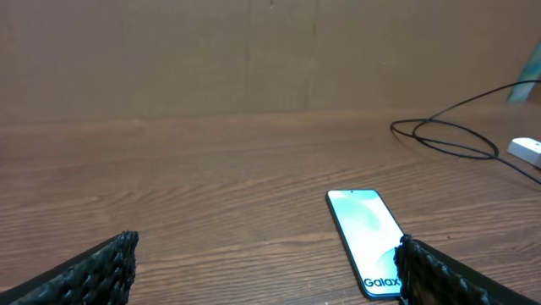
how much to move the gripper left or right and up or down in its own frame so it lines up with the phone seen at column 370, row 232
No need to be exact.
Right: 0.12 m, down: 0.15 m.
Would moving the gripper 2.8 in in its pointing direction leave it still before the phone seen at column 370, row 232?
Yep.
